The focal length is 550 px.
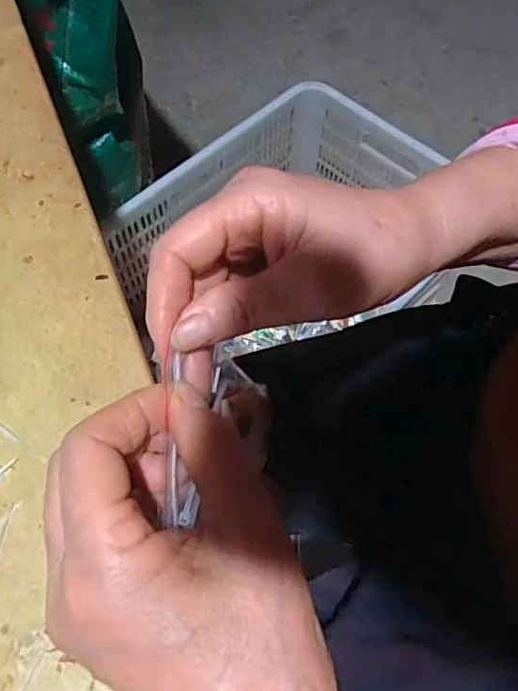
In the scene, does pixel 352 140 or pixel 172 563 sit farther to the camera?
pixel 352 140

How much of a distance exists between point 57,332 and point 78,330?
0.012 meters

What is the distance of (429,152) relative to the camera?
2.935 ft

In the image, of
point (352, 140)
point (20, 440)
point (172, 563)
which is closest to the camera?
point (172, 563)

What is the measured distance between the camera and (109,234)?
841 mm

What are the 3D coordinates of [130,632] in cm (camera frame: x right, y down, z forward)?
(-3.6, 7.6, 15.5)

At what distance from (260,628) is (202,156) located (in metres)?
0.827

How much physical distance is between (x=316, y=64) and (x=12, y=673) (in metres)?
1.503

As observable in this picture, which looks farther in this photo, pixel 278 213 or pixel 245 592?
pixel 278 213

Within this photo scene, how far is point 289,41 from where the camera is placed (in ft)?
4.656

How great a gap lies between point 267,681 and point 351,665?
0.218 m

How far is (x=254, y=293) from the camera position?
207 millimetres

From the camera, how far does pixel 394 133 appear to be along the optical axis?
36.07 inches

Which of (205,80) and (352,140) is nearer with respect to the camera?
(352,140)

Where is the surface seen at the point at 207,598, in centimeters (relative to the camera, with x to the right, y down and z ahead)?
(-1.5, 7.0, 16.3)

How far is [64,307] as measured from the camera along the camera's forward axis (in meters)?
0.306

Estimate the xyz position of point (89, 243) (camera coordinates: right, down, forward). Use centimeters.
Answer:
(-10.4, -6.4, 32.1)

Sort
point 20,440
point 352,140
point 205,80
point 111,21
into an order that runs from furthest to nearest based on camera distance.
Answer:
point 205,80 > point 352,140 > point 111,21 > point 20,440

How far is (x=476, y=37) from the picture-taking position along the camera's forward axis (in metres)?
1.479

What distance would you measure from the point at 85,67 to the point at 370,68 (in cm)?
99.3

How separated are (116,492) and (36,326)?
0.551ft

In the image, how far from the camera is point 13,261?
0.320 meters

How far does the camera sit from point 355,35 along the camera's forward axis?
1443 millimetres
